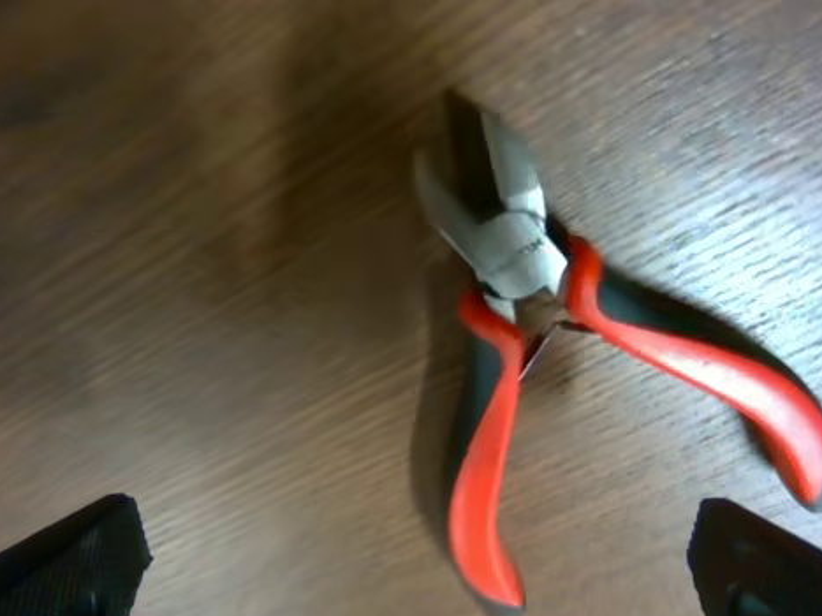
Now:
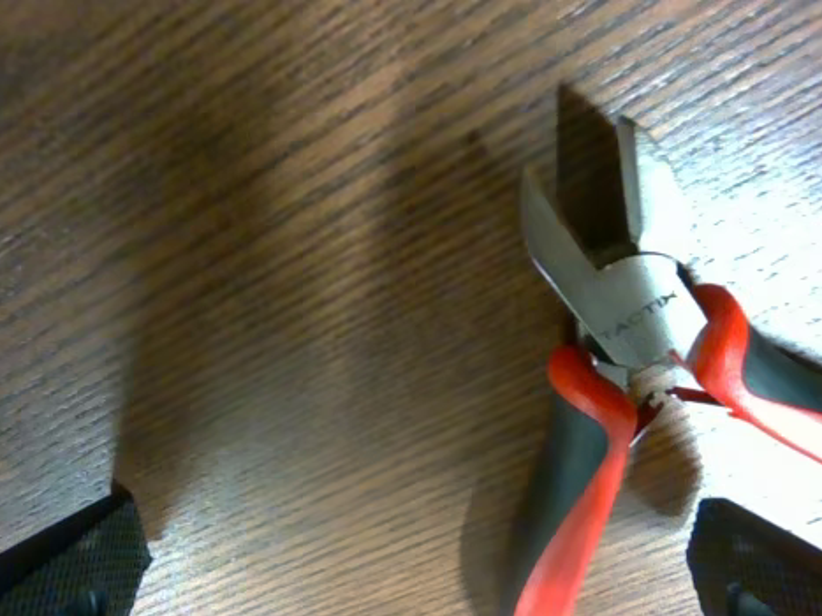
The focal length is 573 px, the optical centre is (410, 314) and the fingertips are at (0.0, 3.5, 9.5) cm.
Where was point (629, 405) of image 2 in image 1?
[516, 330]
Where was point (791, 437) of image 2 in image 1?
[650, 354]
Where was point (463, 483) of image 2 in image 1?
[406, 409]
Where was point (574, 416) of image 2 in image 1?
[476, 342]
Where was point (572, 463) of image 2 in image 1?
[481, 383]
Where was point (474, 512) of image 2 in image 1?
[418, 435]
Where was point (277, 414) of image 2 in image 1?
[255, 356]
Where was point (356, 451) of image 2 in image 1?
[315, 385]
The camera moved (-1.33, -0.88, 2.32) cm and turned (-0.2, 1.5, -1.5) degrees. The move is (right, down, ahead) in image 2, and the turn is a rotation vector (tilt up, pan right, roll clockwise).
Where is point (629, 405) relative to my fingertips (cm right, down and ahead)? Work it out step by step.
In image 1: (516, 330)
Lens distortion: small
Without the rotation = (516, 330) rotated by (0.2, -1.5, 1.5) degrees = (500, 330)
Parallax in x = 500 - 629 = -129 px
Pixels from centre = 500 - 410 = 90 px
Depth = (focal length * move right - pixels from centre * move ahead) / parallax = (573 * (-1.33) - 90 * 2.32) / (-129) = (-762.09 - 208.8) / (-129) = -970.89 / (-129) = 7.5 cm
Right of the camera = (x - centre x) * depth / focal length = (629 - 410) * 7.5 / 573 = 2.9 cm
Down from the camera = (y - centre y) * depth / focal length = (405 - 314) * 7.5 / 573 = 1.2 cm
Offset = (right, down, depth) - fingertips = (2.9, 1.2, 7.5) - (0.0, 3.5, 9.5) = (2.9, -2.3, -2.0) cm
Is that point where the fingertips would close? no
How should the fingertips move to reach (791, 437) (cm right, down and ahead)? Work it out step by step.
In image 1: (650, 354)
Lens distortion: small
Without the rotation = (650, 354) rotated by (0.2, -1.5, 1.5) degrees = (631, 358)
Parallax in x = 631 - 791 = -160 px
Pixels from centre = 631 - 410 = 221 px
Depth = (focal length * move right - pixels from centre * move ahead) / parallax = (573 * (-1.33) - 221 * 2.32) / (-160) = (-762.09 - 512.72) / (-160) = -1274.81 / (-160) = 8.0 cm
Right of the camera = (x - centre x) * depth / focal length = (791 - 410) * 8.0 / 573 = 5.3 cm
Down from the camera = (y - centre y) * depth / focal length = (437 - 314) * 8.0 / 573 = 1.7 cm
Offset = (right, down, depth) - fingertips = (5.3, 1.7, 8.0) - (0.0, 3.5, 9.5) = (5.3, -1.8, -1.5) cm
Is that point where the fingertips would close? no
